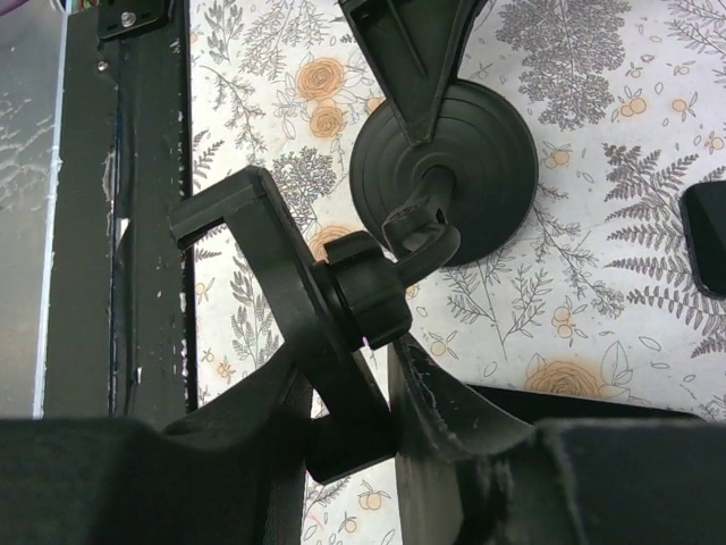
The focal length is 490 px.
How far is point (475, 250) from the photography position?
0.296 m

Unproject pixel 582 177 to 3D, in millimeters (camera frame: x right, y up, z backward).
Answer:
(142, 61, -318)

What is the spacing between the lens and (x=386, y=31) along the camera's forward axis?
0.265 metres

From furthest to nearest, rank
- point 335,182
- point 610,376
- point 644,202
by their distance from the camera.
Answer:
point 335,182
point 644,202
point 610,376

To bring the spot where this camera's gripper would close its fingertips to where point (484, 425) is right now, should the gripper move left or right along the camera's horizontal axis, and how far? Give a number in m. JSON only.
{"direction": "right", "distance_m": 0.022}

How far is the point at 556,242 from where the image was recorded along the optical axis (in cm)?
31.0

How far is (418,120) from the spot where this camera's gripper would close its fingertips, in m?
0.166

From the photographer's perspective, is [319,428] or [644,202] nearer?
[319,428]

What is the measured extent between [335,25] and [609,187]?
0.816 ft

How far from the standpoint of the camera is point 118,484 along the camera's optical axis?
3.3cm

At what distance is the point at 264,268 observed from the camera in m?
0.110

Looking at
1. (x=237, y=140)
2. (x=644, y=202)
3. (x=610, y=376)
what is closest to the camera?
(x=610, y=376)

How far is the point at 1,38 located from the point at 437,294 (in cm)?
52.1

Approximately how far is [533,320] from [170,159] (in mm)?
306

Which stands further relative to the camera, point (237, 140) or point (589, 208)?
point (237, 140)

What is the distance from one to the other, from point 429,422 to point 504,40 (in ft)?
1.166

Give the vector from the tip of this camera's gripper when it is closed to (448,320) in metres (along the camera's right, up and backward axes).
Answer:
(0.057, -0.011, -0.162)

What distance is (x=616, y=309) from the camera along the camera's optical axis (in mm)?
291

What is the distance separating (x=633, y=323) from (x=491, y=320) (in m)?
0.080

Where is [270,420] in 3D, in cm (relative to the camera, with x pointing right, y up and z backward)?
(-1.5, -2.4, -7.9)

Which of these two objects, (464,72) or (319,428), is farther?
(464,72)

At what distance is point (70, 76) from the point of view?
45.2 centimetres

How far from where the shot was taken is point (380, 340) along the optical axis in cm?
12.3

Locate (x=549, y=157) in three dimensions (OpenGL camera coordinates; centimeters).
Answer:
(12.4, 7.6, -32.7)

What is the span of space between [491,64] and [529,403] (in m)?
0.239

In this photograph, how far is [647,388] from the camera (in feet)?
0.902

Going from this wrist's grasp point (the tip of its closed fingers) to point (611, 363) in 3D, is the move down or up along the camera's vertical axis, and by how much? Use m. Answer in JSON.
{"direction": "down", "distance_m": 0.033}
